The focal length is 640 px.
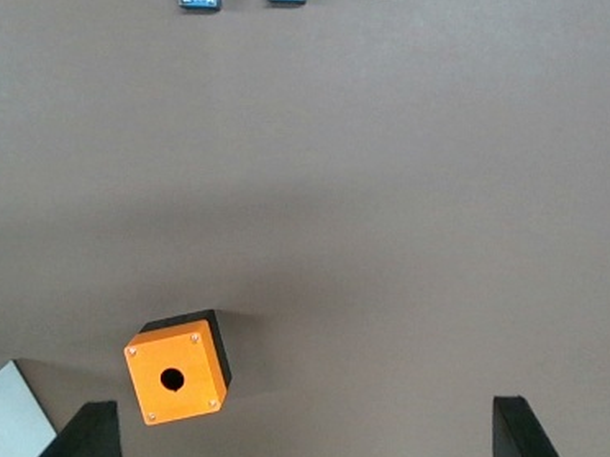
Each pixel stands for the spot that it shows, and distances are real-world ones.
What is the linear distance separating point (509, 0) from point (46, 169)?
0.467 metres

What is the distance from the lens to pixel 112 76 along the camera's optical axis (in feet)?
1.973

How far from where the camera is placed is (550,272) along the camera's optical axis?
61.1cm

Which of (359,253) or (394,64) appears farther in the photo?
(359,253)

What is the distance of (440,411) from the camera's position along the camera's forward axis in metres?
0.650

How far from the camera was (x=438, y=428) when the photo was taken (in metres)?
0.654

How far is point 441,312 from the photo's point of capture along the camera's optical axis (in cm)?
62.7

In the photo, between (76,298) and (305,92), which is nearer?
(305,92)

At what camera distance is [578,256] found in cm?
60.6

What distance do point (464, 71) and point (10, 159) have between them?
17.41 inches

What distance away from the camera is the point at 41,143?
0.619m

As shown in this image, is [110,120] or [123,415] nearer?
[110,120]

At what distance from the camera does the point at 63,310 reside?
2.145 ft

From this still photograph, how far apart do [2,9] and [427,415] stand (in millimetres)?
569

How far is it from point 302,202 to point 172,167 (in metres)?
0.128

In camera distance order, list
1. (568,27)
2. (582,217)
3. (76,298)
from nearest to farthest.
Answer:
1. (568,27)
2. (582,217)
3. (76,298)

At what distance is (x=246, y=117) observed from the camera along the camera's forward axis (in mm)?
601

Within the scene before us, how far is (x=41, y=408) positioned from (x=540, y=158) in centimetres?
55.5

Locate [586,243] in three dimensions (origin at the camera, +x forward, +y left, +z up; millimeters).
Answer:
(603, -274, -15)

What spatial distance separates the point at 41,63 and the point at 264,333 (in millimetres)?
336

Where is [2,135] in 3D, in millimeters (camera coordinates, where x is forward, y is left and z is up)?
(620, 289, 90)

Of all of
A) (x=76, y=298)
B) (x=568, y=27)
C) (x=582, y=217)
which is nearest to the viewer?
(x=568, y=27)

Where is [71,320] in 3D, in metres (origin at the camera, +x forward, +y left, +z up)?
(0.655, 0.231, -0.090)
